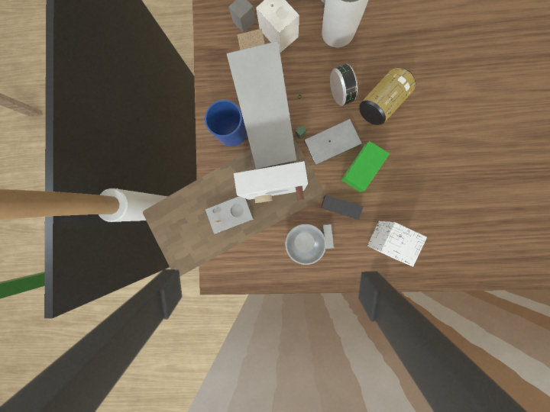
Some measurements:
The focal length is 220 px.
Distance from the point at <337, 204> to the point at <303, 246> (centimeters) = 13.6
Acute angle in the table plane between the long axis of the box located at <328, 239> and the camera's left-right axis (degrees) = 84
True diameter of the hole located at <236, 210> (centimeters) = 3.4
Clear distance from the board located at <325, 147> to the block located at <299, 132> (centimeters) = 1.2
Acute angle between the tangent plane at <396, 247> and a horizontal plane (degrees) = 0
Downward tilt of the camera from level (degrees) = 85
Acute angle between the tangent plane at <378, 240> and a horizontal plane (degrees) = 90
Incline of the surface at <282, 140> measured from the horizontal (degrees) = 32
